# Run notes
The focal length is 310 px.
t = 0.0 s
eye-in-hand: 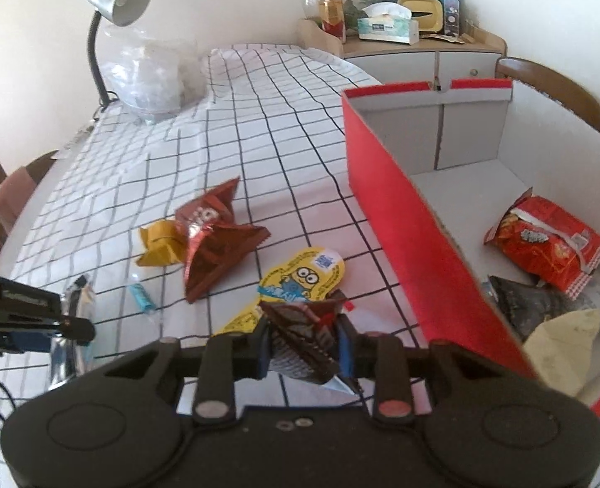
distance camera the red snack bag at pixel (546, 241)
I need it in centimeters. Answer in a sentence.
The red snack bag at pixel (546, 241) is at a depth of 17.9 cm.
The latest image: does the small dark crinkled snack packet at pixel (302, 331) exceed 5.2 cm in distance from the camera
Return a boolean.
true
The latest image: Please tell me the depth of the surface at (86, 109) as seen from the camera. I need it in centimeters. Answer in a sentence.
The surface at (86, 109) lies at roughly 80.1 cm from the camera.
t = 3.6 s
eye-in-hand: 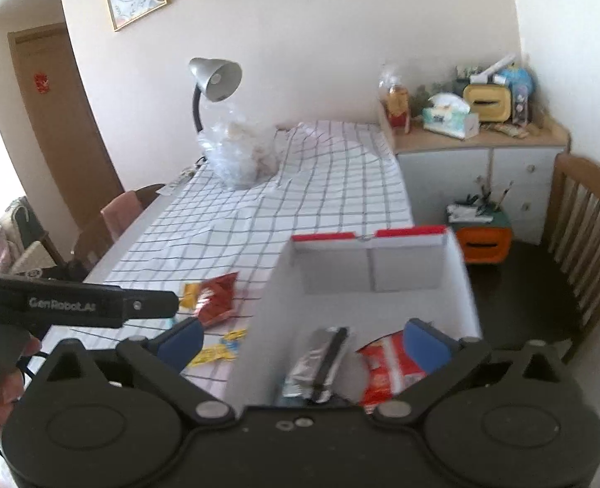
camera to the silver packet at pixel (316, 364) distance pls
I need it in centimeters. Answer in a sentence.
The camera sees the silver packet at pixel (316, 364) at a depth of 31.7 cm.
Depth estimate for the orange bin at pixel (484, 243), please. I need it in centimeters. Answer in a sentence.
The distance between the lens and the orange bin at pixel (484, 243) is 72.9 cm.
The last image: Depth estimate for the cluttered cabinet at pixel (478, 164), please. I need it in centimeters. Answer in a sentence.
The cluttered cabinet at pixel (478, 164) sits 76.1 cm from the camera.
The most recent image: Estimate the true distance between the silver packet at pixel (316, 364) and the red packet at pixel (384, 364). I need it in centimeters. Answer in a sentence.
The straight-line distance between the silver packet at pixel (316, 364) and the red packet at pixel (384, 364) is 7.4 cm.
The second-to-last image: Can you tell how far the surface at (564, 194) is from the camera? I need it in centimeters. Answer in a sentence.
The distance from the camera to the surface at (564, 194) comes out to 22.3 cm.
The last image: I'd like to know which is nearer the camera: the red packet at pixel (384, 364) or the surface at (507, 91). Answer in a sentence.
When the red packet at pixel (384, 364) and the surface at (507, 91) are compared by distance to the camera, the closer is the red packet at pixel (384, 364).
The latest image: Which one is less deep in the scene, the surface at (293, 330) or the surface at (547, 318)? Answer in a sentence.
The nearer to the camera, of the surface at (293, 330) and the surface at (547, 318), is the surface at (293, 330).
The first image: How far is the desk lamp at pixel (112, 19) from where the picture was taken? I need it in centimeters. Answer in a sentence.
By my estimate, the desk lamp at pixel (112, 19) is 46.2 cm from the camera.
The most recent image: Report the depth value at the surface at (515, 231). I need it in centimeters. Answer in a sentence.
The distance from the camera to the surface at (515, 231) comes out to 84.9 cm.
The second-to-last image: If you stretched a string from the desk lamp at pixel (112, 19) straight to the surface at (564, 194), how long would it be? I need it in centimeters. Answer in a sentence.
The distance separating the desk lamp at pixel (112, 19) and the surface at (564, 194) is roughly 86.4 cm.
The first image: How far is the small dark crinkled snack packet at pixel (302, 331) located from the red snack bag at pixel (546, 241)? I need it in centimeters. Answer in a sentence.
The segment joining the small dark crinkled snack packet at pixel (302, 331) and the red snack bag at pixel (546, 241) has a length of 19.7 cm.
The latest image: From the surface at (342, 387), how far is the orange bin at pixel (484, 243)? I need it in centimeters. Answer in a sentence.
In the real scene, the surface at (342, 387) and the orange bin at pixel (484, 243) are separated by 62.2 cm, point to point.
